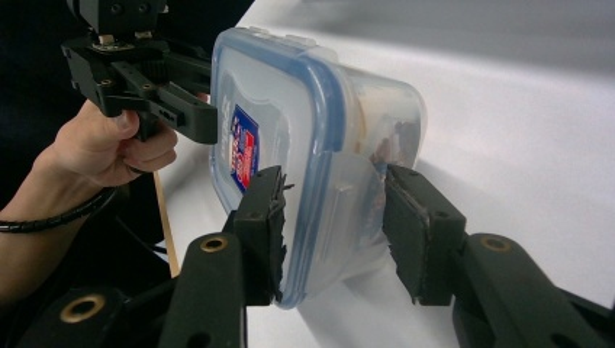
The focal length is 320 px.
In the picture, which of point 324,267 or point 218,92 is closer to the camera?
point 324,267

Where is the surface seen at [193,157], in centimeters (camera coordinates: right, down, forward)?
(-12.1, -1.7, 33.7)

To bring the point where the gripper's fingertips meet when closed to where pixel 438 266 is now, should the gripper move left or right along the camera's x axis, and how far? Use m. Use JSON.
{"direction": "right", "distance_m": 0.022}

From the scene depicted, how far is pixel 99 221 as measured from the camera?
0.401 m

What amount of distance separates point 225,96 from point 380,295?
0.128m

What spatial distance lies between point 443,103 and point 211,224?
7.44 inches

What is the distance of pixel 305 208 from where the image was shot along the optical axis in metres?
0.089

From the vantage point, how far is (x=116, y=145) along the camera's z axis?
0.798 ft

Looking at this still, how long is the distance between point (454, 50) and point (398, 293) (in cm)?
13.0

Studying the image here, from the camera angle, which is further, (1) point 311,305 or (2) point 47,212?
(2) point 47,212

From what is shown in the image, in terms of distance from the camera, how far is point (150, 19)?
0.222 metres

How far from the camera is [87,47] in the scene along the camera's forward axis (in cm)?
20.1

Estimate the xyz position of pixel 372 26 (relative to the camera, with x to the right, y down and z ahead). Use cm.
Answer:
(4.8, -10.7, 22.9)

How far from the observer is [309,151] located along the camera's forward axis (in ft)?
0.289

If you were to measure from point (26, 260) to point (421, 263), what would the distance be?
40.2 centimetres

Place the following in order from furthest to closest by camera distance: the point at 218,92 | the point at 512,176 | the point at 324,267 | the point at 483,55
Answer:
the point at 218,92 > the point at 483,55 > the point at 512,176 > the point at 324,267

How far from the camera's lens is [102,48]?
0.661 feet

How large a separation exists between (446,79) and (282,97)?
103 mm

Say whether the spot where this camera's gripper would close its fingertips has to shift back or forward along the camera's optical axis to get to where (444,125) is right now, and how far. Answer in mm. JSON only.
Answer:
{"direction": "forward", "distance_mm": 40}

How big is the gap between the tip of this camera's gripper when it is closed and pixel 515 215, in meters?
0.069

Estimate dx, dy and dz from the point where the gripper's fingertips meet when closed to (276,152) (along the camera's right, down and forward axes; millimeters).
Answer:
(-20, -14, 0)

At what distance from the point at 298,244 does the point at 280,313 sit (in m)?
0.091

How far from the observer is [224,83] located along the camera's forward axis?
0.174 m

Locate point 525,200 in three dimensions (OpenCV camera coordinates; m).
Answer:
(0.081, 0.010, 0.115)

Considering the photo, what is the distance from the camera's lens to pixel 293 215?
0.093m

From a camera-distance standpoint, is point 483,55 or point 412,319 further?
point 483,55

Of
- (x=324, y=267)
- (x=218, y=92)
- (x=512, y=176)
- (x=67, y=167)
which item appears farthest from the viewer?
(x=67, y=167)
